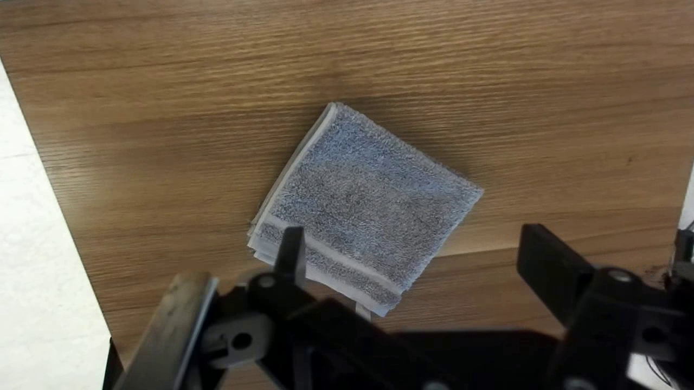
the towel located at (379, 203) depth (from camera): 38 cm
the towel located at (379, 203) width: 17 cm
